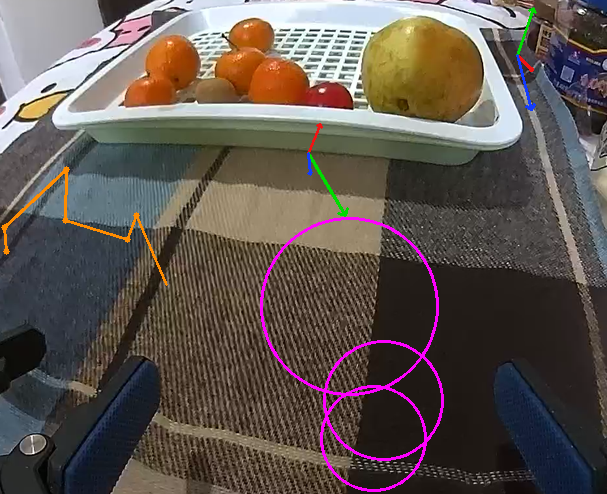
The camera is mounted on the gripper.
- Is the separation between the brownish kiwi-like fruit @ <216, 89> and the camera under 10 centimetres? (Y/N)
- N
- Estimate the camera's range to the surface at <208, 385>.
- Roughly 14.2 centimetres from the viewpoint.
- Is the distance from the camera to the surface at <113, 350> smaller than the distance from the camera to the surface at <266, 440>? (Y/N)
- N
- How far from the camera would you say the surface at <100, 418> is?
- The surface at <100, 418> sits about 7.8 centimetres away.
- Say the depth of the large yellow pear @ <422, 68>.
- 18.1 centimetres.
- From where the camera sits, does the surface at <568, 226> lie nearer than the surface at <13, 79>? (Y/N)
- Y
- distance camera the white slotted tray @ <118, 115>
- Around 21.9 centimetres.
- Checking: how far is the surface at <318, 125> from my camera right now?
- Looks like 19.5 centimetres.
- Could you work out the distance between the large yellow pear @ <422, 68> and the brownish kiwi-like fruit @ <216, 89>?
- Roughly 13.1 centimetres.
